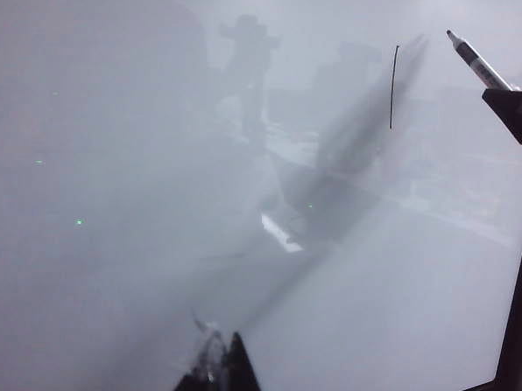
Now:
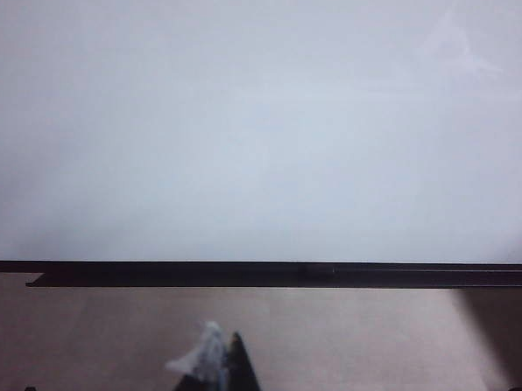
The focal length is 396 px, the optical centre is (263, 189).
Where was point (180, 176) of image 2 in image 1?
out of view
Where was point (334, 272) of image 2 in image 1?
out of view
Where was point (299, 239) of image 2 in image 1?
out of view
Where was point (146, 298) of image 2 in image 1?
out of view
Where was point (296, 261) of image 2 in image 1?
out of view
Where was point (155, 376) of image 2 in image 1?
out of view
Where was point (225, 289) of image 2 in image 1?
out of view
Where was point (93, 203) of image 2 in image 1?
out of view
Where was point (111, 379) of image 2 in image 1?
out of view
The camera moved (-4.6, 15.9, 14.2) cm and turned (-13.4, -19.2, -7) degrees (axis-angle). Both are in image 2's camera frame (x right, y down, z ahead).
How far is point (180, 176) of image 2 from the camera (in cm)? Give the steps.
In image 1: out of view, so can't triangulate
Estimated depth: about 41.8 cm
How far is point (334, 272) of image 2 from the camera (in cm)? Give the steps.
In image 1: out of view, so can't triangulate
Estimated depth: about 46.6 cm
